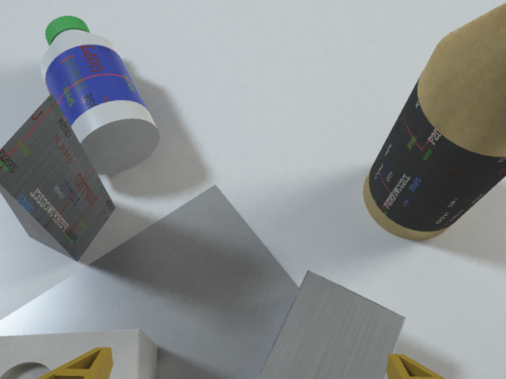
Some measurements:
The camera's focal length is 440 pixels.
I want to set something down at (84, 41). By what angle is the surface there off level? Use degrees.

16

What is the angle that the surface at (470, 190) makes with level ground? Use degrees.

90

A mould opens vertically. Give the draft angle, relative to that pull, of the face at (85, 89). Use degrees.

81

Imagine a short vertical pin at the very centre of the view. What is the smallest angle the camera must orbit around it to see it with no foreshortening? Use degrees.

62

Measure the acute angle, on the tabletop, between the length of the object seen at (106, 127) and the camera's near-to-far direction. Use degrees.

31

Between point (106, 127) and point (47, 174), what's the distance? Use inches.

2

